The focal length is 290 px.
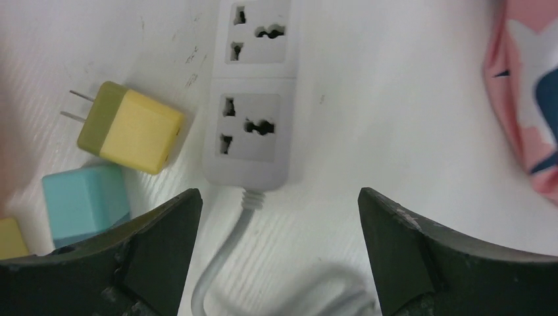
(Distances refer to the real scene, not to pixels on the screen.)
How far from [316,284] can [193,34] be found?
0.197 meters

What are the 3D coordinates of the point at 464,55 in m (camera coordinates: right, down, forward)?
(0.144, -0.083, 0.225)

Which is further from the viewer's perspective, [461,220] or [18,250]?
[461,220]

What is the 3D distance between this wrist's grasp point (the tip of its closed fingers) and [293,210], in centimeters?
6.2

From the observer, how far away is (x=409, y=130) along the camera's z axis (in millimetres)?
221

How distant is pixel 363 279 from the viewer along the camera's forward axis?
226mm

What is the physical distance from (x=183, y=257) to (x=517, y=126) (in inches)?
10.11

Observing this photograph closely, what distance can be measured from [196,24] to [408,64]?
156mm

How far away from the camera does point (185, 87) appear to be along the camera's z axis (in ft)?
0.600

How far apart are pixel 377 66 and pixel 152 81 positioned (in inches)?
6.17

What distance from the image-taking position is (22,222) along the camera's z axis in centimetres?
16.9

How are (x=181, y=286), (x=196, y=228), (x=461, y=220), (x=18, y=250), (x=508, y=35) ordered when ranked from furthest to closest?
(x=461, y=220) > (x=508, y=35) > (x=18, y=250) > (x=196, y=228) > (x=181, y=286)

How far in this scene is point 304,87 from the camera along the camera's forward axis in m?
0.200

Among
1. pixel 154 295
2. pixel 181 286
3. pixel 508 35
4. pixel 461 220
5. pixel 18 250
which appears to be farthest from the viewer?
pixel 461 220

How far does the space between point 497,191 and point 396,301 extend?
20.7 centimetres

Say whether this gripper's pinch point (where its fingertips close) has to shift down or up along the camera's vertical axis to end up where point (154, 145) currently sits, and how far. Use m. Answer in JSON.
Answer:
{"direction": "up", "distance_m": 0.026}

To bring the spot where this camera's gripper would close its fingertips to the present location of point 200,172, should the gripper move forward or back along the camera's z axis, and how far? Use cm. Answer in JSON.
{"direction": "forward", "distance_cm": 4.1}

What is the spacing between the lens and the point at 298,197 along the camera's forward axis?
20.7 cm

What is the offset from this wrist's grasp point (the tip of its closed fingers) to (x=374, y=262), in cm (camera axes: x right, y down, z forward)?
(4.2, 2.7, -2.5)

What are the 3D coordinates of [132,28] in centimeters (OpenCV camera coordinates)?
(-9.2, -8.0, 17.3)

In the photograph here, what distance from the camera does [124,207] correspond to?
171 millimetres

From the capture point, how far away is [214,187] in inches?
7.61

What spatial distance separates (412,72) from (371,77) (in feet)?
0.116

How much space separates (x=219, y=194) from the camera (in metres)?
0.195

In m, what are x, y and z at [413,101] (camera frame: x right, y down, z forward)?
(0.101, -0.045, 0.219)

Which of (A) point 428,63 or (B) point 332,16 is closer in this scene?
(B) point 332,16

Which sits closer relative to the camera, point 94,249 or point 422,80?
point 94,249
